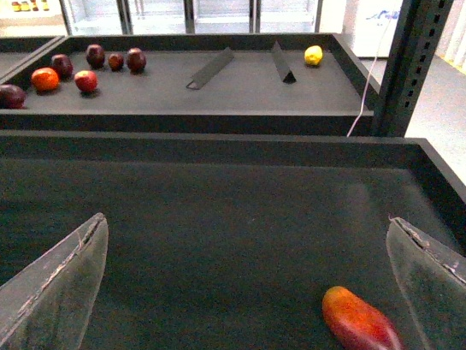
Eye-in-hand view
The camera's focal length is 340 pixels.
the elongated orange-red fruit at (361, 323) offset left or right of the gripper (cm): right: 17.9
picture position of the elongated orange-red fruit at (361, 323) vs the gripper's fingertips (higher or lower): lower
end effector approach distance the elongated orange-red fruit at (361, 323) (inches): 7.8
